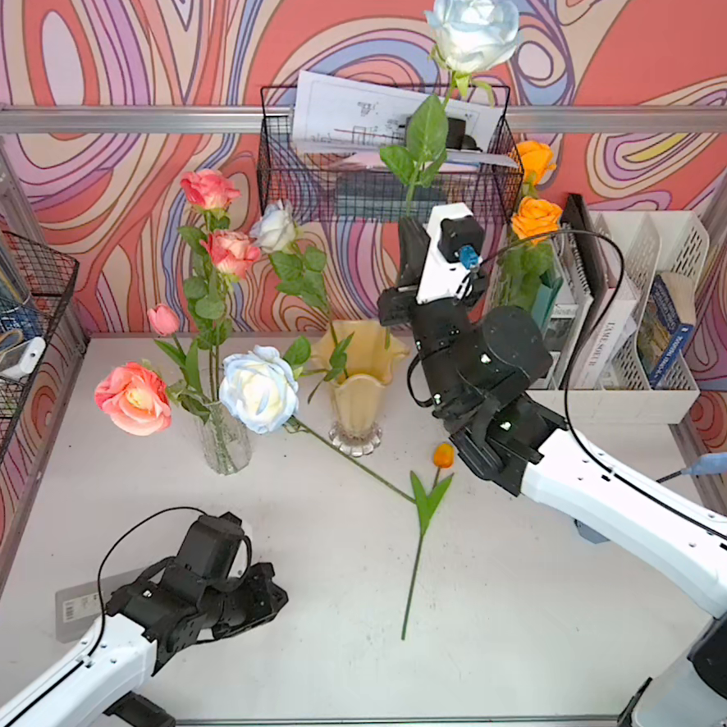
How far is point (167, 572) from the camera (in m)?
0.654
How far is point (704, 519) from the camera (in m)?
0.469
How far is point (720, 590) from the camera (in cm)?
43.9
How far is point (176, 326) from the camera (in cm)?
82.7
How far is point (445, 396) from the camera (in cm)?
55.5
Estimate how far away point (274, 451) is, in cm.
105.5
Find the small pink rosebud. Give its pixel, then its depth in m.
(166, 322), 0.821 m
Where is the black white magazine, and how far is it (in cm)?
(583, 242), 94.1 cm
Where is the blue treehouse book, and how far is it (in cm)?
(665, 332), 102.4 cm
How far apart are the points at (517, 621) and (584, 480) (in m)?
0.448
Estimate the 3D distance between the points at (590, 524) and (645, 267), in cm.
70.3
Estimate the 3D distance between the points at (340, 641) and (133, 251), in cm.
77.1
